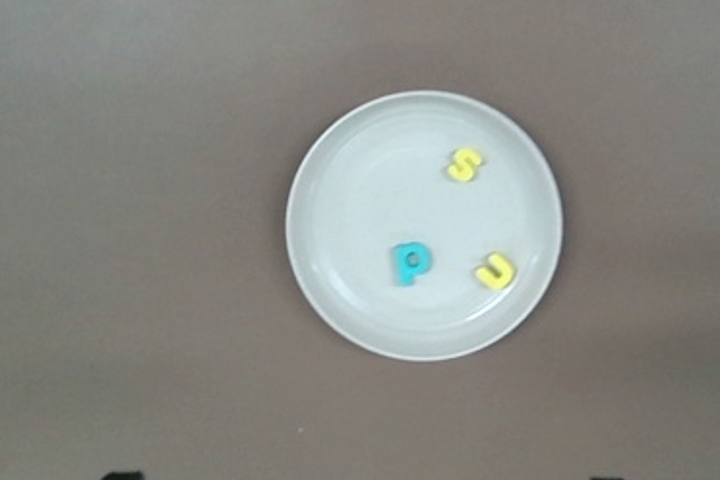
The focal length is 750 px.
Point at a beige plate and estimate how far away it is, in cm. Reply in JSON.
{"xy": [362, 299], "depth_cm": 56.9}
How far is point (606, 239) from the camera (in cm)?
56.3
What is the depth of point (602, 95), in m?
0.544
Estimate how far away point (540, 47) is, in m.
0.539
